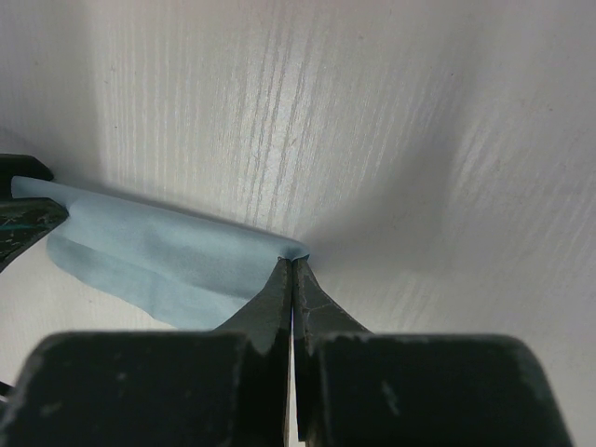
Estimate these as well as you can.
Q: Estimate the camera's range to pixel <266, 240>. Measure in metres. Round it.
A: 0.15
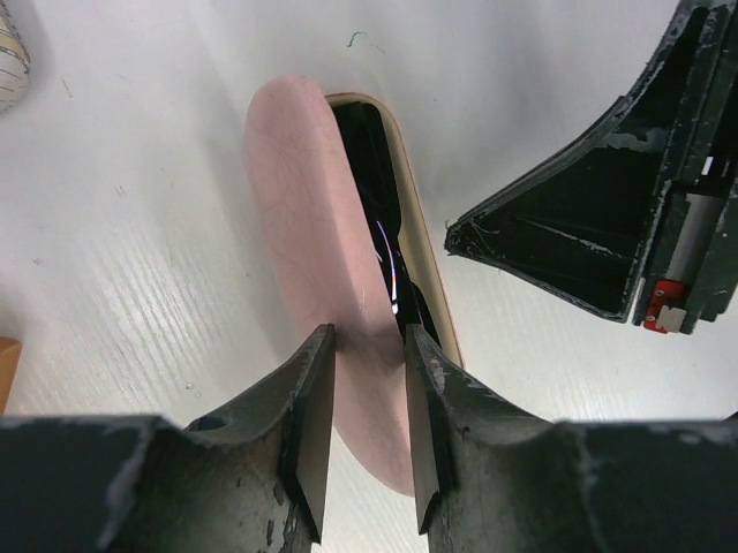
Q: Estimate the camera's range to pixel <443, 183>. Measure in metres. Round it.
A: 0.23
